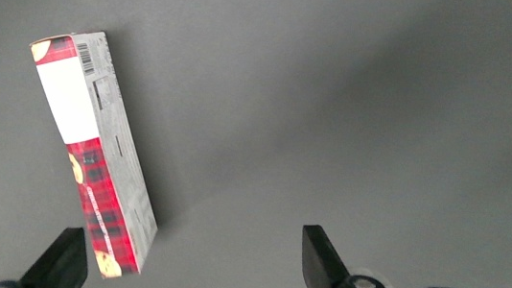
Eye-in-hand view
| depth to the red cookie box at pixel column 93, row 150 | 34 cm |
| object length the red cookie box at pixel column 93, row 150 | 24 cm |
